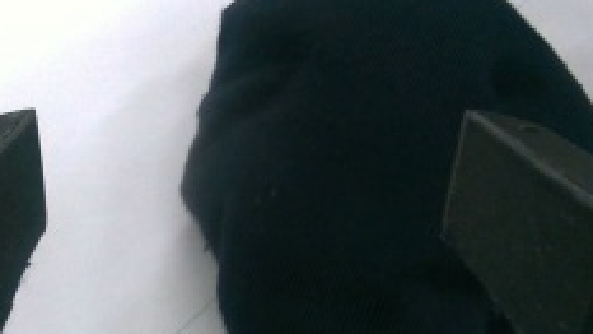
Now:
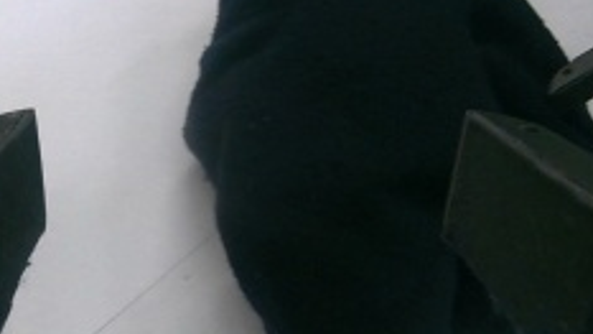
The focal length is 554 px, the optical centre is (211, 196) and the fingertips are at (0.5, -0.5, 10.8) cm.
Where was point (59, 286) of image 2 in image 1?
out of view
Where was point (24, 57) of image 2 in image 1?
[10, 96]
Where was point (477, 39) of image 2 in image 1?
[500, 95]
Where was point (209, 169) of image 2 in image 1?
[209, 236]
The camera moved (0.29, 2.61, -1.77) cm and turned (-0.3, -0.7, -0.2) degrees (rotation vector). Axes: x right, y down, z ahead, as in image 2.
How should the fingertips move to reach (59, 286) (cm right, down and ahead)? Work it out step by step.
In image 1: out of view, so can't triangulate
Depth by eye ~ 24.0 cm
Right of the camera = (x - centre x) * depth / focal length = (59 - 211) * 24.0 / 554 = -6.6 cm
Down from the camera = (y - centre y) * depth / focal length = (286 - 196) * 24.0 / 554 = 3.9 cm
Offset = (right, down, depth) - fingertips = (-6.6, 3.9, 24.0) - (0.5, -0.5, 10.8) = (-7.1, 4.4, 13.2) cm
Would closing now pinch that exact spot? no
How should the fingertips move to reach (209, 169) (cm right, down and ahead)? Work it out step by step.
In image 1: (209, 236)
Lens distortion: small
Corrected for the turn = (209, 236) rotated by (0.3, 0.7, 0.2) degrees = (216, 233)
Shift in y = 233 - 169 = 64 px
Pixels from centre = 233 - 196 = 37 px
Depth = (focal length * move down - pixels from centre * move ahead) / shift = (554 * 2.61 - 37 * (-1.77)) / 64 = (1445.94 - (-65.49)) / 64 = 1511.43 / 64 = 23.6 cm
Right of the camera = (x - centre x) * depth / focal length = (209 - 211) * 23.6 / 554 = -0.1 cm
Down from the camera = (y - centre y) * depth / focal length = (169 - 196) * 23.6 / 554 = -1.2 cm
Offset = (right, down, depth) - fingertips = (-0.1, -1.2, 23.6) - (0.5, -0.5, 10.8) = (-0.6, -0.7, 12.8) cm
Would closing now pinch that exact spot? no
